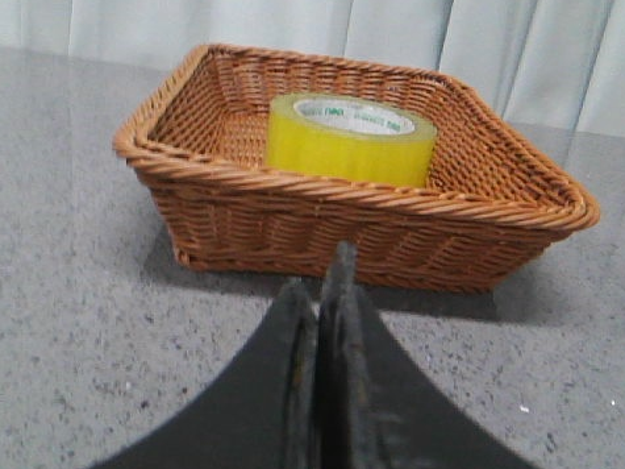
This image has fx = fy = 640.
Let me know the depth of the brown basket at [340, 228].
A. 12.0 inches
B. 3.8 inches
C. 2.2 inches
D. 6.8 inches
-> A
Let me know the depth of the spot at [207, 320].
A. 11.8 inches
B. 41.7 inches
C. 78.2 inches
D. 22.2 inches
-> A
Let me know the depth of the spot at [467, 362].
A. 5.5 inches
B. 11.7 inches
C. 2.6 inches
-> B
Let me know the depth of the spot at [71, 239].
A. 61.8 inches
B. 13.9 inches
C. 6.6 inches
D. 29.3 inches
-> B
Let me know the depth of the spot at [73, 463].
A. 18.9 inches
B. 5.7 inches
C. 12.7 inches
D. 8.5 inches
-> D
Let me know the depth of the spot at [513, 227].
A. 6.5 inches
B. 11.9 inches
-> B
